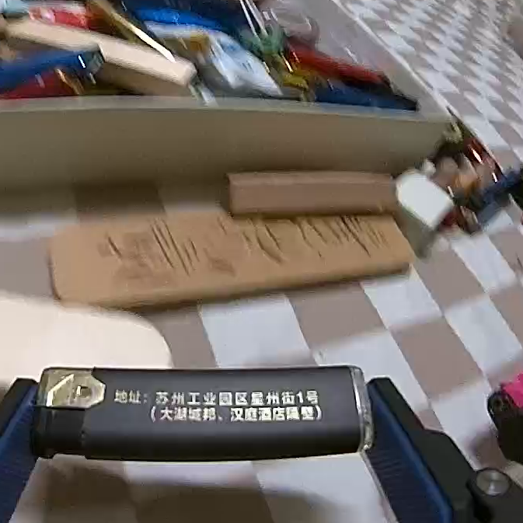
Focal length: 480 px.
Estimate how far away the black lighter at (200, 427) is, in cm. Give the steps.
Actual size ≈ 2.2 cm
Edges: (200, 369), (200, 463)
Apparent size = 463 − 369 = 94 px
Distance from the camera = focal length × actual size / apparent size = 480 × 2.2 / 94 = 11.2 cm
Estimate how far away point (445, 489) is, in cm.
6.9
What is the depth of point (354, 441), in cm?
10.1
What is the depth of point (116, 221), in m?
0.195
